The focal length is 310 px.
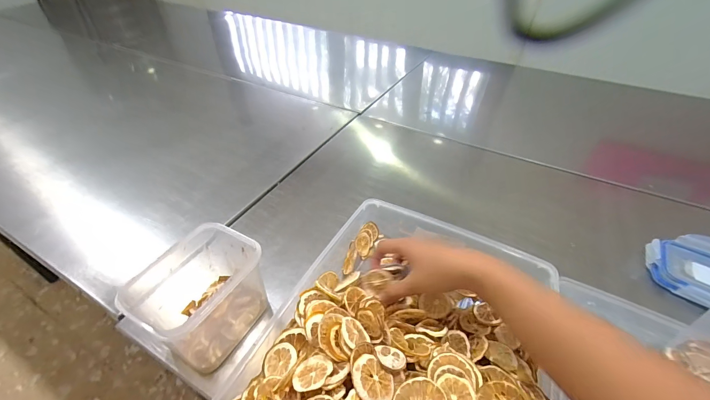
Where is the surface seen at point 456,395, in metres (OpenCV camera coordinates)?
(0.089, 0.172, 0.268)

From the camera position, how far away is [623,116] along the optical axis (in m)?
1.410

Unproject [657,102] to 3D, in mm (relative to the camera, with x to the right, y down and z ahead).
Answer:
(1249, -402, 1260)

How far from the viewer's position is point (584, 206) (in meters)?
0.613

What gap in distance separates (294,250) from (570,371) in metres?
0.379

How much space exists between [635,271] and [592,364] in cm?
37.2

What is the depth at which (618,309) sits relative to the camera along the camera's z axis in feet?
1.380

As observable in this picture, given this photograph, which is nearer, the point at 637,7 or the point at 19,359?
the point at 19,359

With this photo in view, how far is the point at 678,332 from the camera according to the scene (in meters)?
0.377

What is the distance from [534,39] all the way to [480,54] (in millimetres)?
356

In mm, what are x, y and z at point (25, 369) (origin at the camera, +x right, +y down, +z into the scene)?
(-1066, 547, 988)

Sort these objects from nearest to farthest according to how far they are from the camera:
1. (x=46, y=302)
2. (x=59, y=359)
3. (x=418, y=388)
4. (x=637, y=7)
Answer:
(x=418, y=388) < (x=59, y=359) < (x=46, y=302) < (x=637, y=7)

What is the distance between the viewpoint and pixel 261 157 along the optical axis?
67.5 centimetres

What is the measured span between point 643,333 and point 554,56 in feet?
7.213

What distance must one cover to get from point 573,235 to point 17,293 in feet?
5.994

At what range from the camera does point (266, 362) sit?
1.082 feet

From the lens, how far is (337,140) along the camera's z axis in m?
0.727

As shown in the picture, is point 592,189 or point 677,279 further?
point 592,189

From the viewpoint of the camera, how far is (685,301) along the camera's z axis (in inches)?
16.79

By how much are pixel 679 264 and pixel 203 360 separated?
687 millimetres

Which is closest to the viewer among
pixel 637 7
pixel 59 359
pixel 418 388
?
pixel 418 388

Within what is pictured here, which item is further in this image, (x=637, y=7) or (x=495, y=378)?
(x=637, y=7)

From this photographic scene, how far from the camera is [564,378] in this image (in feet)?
0.802
